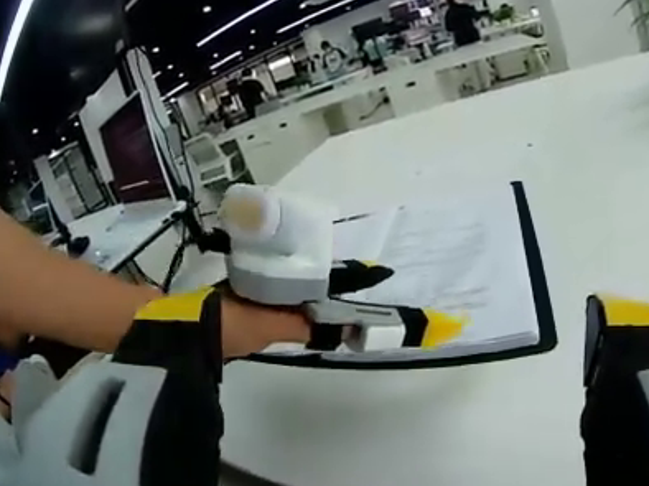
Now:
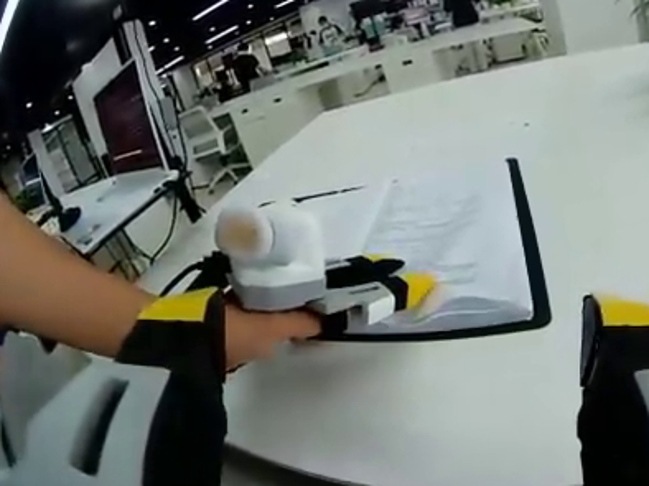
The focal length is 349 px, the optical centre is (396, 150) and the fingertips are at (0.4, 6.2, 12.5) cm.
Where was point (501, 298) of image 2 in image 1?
[509, 323]
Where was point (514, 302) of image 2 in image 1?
[522, 327]
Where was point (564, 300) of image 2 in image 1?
[570, 322]
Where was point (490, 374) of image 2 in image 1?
[499, 398]
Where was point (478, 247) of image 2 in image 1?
[486, 272]
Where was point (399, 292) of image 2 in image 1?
[412, 322]
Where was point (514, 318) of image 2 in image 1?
[522, 343]
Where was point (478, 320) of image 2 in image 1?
[487, 346]
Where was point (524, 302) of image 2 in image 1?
[531, 327]
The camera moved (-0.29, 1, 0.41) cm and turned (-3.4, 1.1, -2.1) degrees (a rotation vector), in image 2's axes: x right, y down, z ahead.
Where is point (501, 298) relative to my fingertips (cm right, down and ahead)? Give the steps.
Match in image 1: (509, 323)
Lens distortion: too large to triangulate
Estimated depth ≈ 26.9 cm
Right of the camera ≈ 8.9 cm
Down from the camera ≈ 12.6 cm
From the fingertips = (right, down, depth) − fingertips = (8.9, 12.6, 26.9) − (0.4, 6.2, 12.5) = (8.5, 6.4, 14.4) cm
Would closing now pinch that exact spot? no
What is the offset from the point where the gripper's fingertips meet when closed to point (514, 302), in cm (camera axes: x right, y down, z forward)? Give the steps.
Match in image 1: (522, 327)
Lens distortion: too large to triangulate
Estimated depth ≈ 26.0 cm
Right of the camera ≈ 9.8 cm
Down from the camera ≈ 12.7 cm
From the fingertips = (right, down, depth) − fingertips = (9.8, 12.7, 26.0) − (0.4, 6.2, 12.5) = (9.4, 6.5, 13.5) cm
Would closing now pinch that exact spot? no
